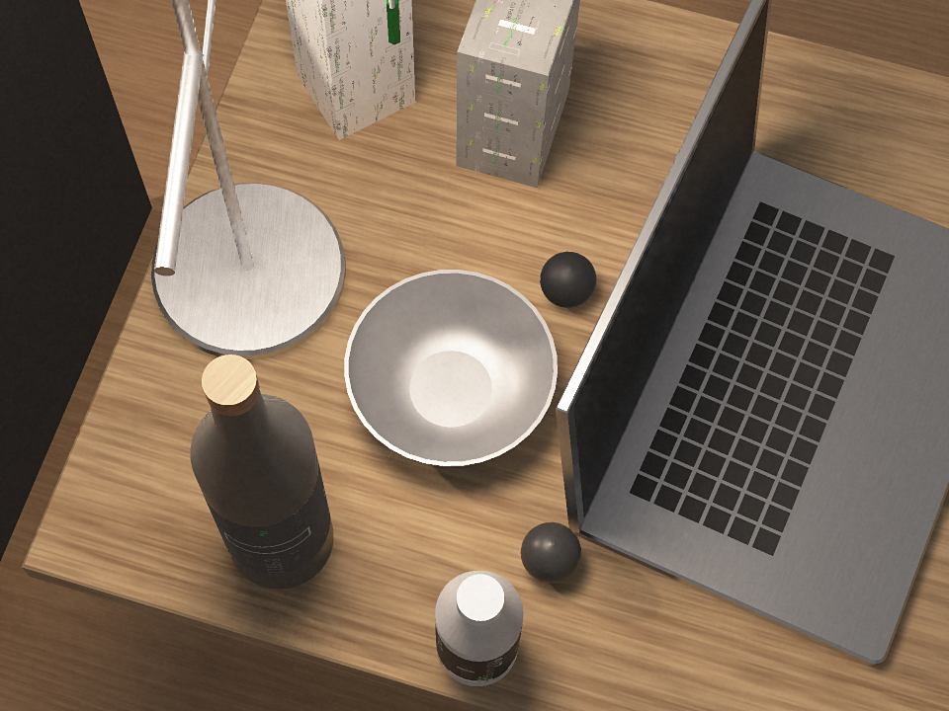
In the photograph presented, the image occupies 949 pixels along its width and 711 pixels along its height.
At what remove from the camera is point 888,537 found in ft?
3.840

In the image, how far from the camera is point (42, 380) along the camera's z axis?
1.855m

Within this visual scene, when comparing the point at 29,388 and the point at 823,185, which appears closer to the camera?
the point at 823,185

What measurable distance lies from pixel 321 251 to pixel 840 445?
0.415 metres

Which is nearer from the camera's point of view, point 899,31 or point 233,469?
point 233,469

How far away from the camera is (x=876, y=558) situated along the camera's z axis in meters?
1.164

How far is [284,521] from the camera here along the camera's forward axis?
1028 millimetres

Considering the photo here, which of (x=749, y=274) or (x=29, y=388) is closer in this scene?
(x=749, y=274)

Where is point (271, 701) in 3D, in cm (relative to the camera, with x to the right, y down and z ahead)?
(-22.7, 38.7, 182.6)

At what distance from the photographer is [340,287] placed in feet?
4.075

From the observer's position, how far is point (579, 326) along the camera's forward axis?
1.245 m

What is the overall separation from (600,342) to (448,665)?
26.4 centimetres

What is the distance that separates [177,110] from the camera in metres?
0.962

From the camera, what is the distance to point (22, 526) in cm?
190.1

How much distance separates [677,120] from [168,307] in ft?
1.414

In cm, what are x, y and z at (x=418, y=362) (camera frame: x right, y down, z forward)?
(-4.2, 0.6, 122.7)

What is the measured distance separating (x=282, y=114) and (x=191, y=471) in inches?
12.12
